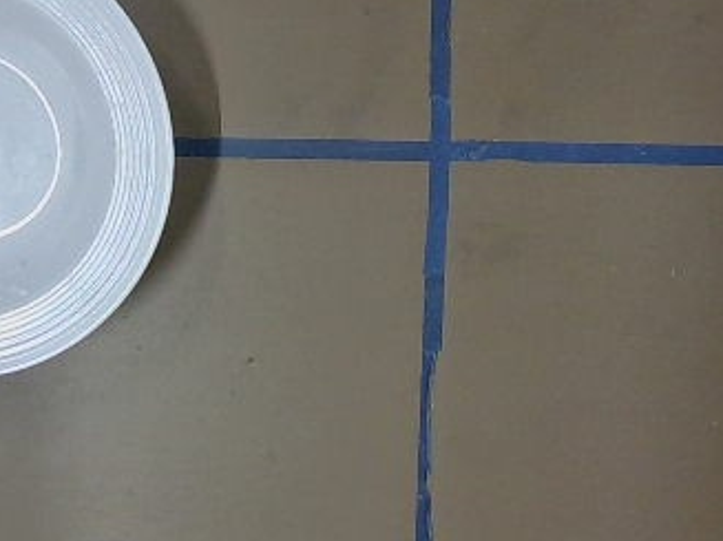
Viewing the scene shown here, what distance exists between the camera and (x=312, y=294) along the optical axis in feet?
1.71

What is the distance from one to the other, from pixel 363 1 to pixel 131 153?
0.13m

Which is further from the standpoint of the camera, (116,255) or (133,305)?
(133,305)

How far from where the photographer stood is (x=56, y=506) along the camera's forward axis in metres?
0.55

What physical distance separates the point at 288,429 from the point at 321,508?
4.6cm

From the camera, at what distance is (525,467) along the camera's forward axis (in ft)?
1.76

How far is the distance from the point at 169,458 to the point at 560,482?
7.98 inches

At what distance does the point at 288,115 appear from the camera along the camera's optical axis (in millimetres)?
502

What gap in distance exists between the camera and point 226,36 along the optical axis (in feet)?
1.62

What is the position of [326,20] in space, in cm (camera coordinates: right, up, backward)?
(-1.7, 12.2, -49.2)

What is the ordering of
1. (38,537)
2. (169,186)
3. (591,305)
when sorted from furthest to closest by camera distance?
(38,537) → (591,305) → (169,186)

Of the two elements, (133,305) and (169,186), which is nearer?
(169,186)

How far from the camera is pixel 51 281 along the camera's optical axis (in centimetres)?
50.2

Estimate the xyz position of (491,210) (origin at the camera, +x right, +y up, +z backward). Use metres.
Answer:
(0.065, 0.030, -0.509)

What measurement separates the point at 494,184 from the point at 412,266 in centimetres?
5.8

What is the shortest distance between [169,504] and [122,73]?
0.23 m

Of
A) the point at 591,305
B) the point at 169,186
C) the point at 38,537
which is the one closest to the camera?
the point at 169,186

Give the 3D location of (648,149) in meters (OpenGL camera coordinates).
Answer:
(0.142, 0.060, -0.500)

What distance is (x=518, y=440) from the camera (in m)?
0.53

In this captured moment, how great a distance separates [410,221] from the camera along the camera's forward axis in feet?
1.68

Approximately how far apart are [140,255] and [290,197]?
0.08 meters

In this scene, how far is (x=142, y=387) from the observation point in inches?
21.03
